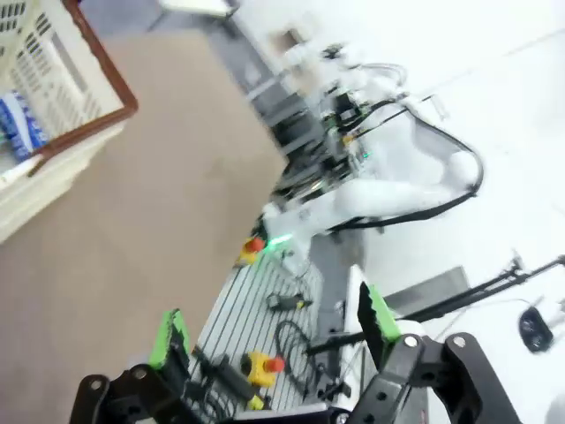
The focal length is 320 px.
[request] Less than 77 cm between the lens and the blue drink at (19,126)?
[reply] Yes
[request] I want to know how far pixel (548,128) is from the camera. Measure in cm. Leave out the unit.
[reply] 305.4
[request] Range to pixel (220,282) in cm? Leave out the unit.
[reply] 63.3
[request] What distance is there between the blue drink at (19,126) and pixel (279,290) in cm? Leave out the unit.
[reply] 88.4
